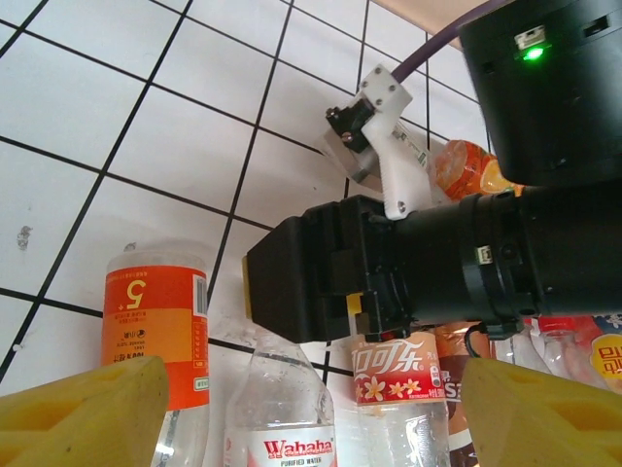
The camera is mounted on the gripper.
Depth-wise, of the surface at (471,253) and the surface at (619,378), the nearer is the surface at (471,253).
For the surface at (207,52) versus the surface at (244,359), closer to the camera is the surface at (244,359).
The surface at (241,221) is at a depth of 0.32 m.
The surface at (565,355) is at a depth of 0.38 m.
Taking depth into account, the surface at (125,367) and the surface at (619,378) are 0.43 m apart.
From where the picture was taken, the surface at (125,367) is about 0.08 m away.
Straight-line distance, the surface at (565,355) to the surface at (241,221): 0.35 m.
Going straight from the surface at (471,253) to the surface at (244,359) covers 0.18 m.
